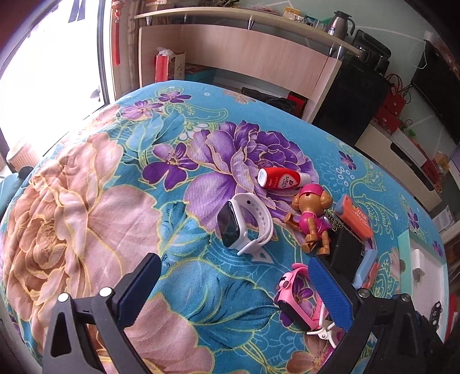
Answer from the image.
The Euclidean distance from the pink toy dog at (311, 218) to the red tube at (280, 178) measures 6.1 cm.
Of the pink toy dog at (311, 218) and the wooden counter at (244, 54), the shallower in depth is the pink toy dog.
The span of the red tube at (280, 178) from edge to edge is 2.6 cm.
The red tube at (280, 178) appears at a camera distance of 20.2 cm.
